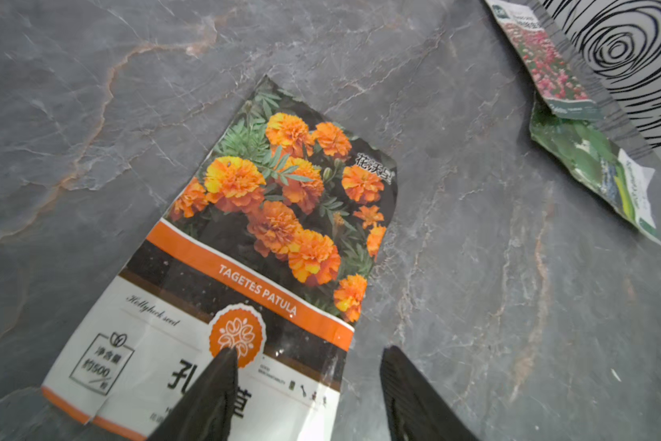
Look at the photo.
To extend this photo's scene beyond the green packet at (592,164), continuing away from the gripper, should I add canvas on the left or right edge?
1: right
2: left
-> 1
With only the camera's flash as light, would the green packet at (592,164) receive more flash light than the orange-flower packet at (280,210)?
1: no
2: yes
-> 1
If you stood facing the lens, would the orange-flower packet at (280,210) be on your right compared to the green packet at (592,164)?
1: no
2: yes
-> 2
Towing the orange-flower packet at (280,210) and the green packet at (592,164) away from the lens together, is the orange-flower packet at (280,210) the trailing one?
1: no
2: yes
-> 2
